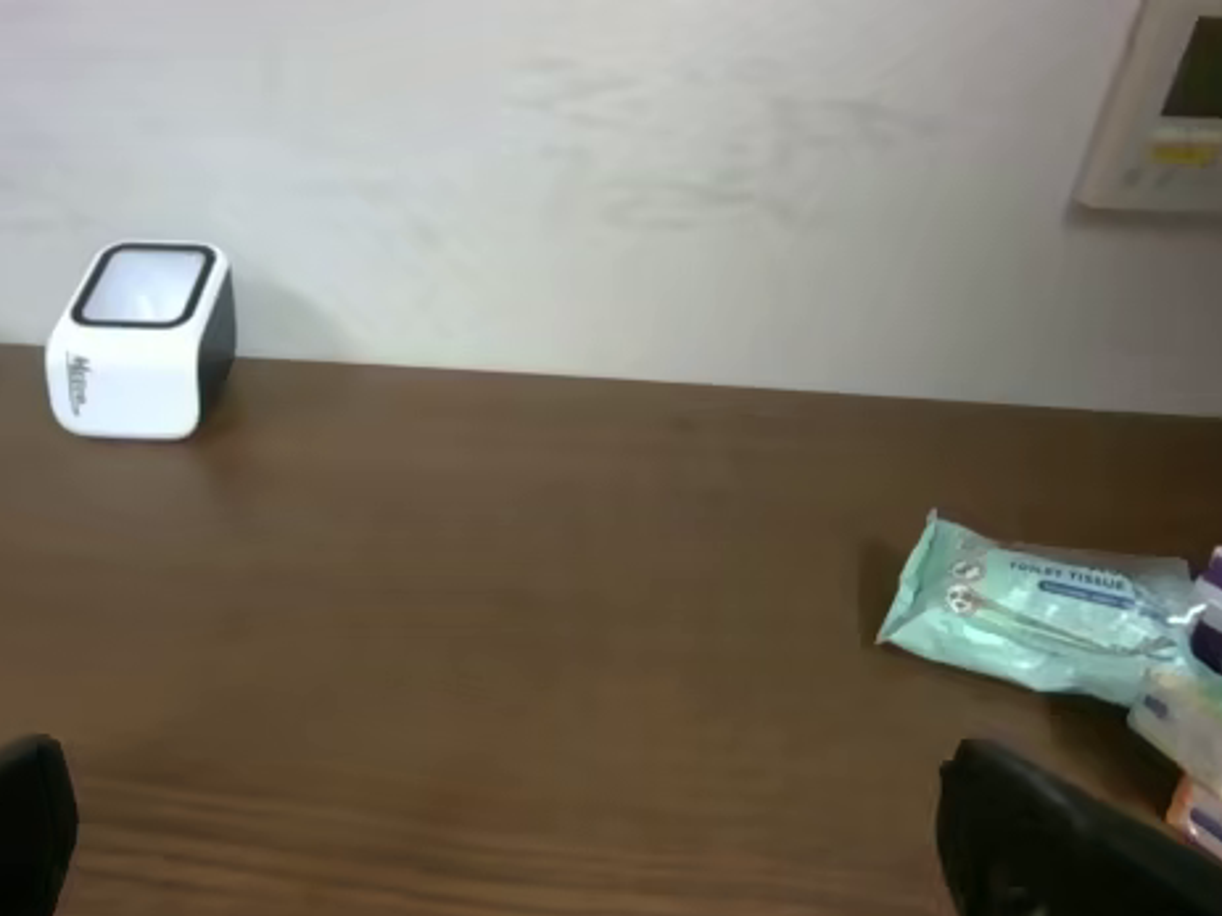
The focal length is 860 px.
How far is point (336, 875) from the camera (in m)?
0.273
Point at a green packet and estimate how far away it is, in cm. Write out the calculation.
Pixel: (1049, 619)
Opposite edges: (1027, 685), (1053, 550)
Size in pixels = sqrt((1053 - 1027)^2 + (685 - 550)^2) = 137 px
Physical size: about 5.8 cm
Distance from the camera = focal length * physical size / size in pixels = 860 * 5.8 / 137 = 36.4 cm
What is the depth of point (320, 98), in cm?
55.3
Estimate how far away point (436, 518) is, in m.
0.457
